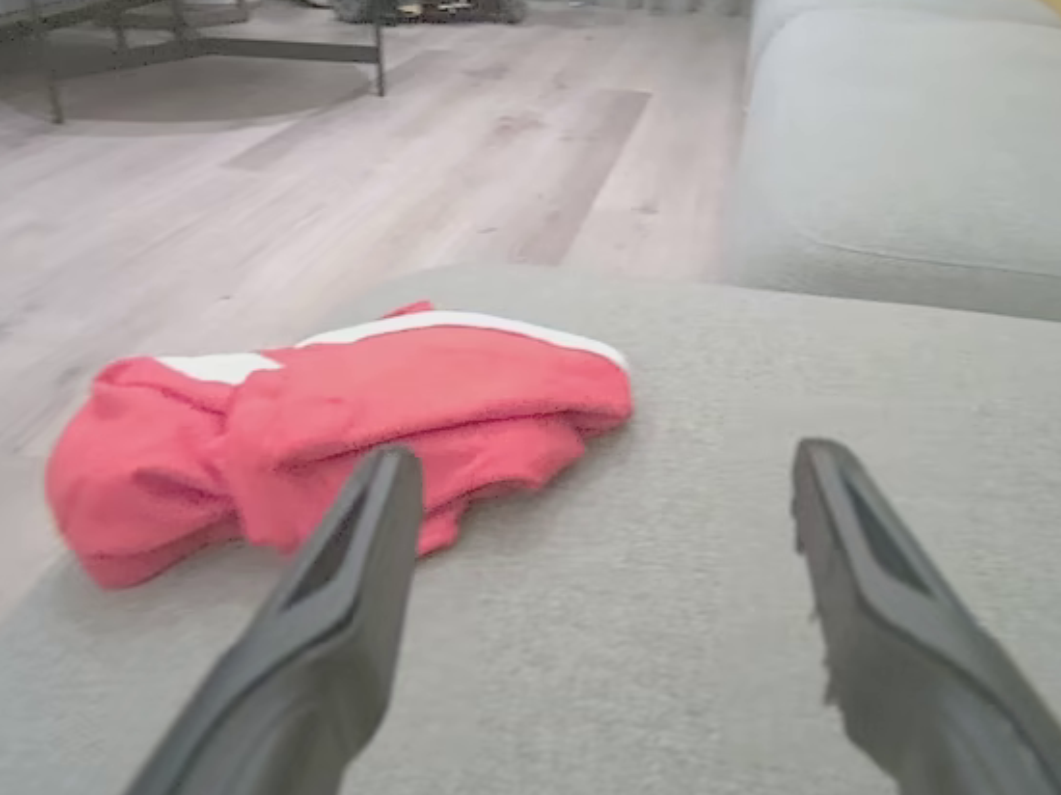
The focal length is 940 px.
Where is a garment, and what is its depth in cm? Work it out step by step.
Position in the image: (330, 427)
Endpoints: (48, 500), (631, 388)
Span in the image = sqrt((631 - 48)**2 + (500 - 388)**2) = 594 px
True span ~ 21.2 cm
Distance from the camera = focal length * true span / span in the image = 940 * 21.2 / 594 = 33.5 cm
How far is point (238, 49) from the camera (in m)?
2.33
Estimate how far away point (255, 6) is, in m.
3.36
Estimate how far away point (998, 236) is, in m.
0.70
